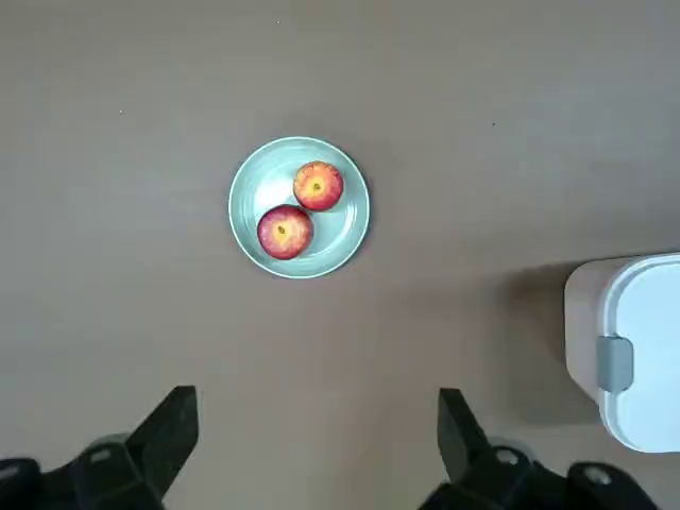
The red apple at <284, 227>: lateral and vertical shift needed to align the TCP? Roughly is fine. Say it as you would aloud. -> seven centimetres to the left, then four centimetres up
Find the distance between the red apple at <284, 227> and the camera. Roughly is fine. Say it as you would aloud. -> fifty-four centimetres
